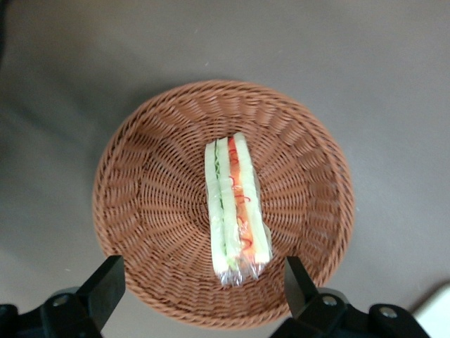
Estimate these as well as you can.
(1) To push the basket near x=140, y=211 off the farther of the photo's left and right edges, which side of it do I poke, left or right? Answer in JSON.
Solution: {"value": "left"}
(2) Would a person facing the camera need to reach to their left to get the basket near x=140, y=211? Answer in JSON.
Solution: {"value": "no"}
